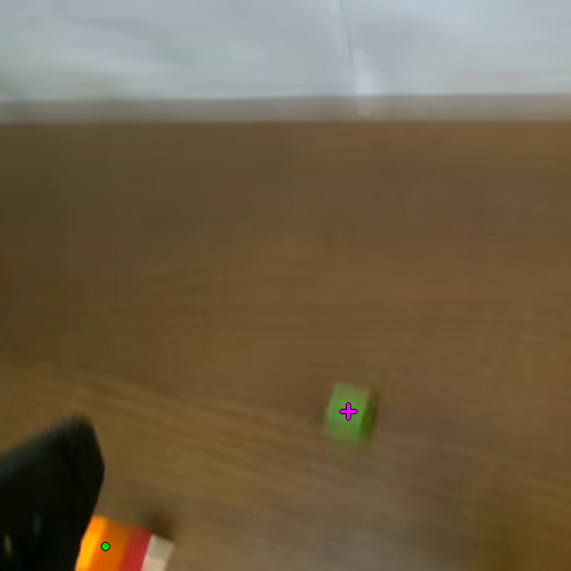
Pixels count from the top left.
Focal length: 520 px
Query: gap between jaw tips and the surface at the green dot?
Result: about 27.5 cm
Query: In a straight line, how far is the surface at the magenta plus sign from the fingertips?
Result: about 27.5 cm
